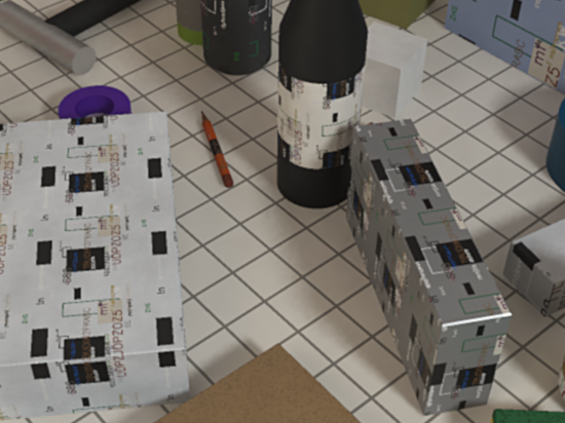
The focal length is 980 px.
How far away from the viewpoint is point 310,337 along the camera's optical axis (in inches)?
25.42

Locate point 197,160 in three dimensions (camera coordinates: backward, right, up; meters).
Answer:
(-0.772, -0.067, 0.040)

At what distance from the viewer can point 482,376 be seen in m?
0.585

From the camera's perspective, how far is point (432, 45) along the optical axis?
890 millimetres

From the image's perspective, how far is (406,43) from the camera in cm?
80.5

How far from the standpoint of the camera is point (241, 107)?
0.822 m

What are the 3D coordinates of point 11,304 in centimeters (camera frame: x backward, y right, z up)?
(-59.1, -16.5, -5.7)

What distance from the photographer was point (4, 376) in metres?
0.565

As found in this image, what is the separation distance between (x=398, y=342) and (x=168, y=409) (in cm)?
15.3

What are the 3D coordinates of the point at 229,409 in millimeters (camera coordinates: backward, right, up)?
(-576, -31, -117)

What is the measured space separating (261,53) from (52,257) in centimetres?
30.4

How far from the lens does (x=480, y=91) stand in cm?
84.1

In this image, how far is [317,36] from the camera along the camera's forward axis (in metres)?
0.634

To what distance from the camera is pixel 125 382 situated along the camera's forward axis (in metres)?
0.584

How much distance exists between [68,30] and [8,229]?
0.961ft
